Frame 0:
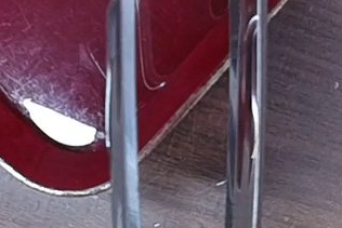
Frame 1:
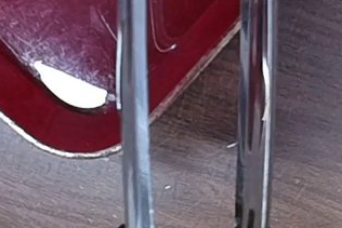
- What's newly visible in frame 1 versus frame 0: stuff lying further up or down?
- Down.
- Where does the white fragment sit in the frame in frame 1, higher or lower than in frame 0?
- Higher.
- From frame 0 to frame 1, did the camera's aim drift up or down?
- Down.
